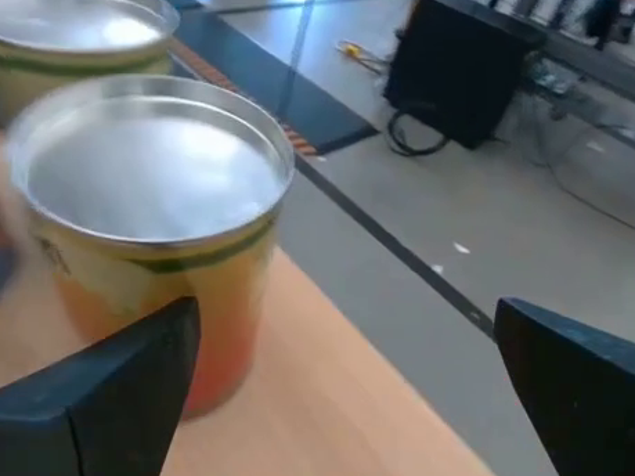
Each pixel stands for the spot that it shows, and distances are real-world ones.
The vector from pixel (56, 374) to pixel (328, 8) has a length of 361 cm.
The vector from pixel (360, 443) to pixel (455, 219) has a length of 178 cm.
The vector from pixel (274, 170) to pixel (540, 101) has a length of 284 cm.
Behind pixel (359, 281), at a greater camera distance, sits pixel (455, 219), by 33 cm.
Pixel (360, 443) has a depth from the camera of 17 cm.
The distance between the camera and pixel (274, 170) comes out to 12 cm.
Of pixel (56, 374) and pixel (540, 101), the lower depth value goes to pixel (56, 374).
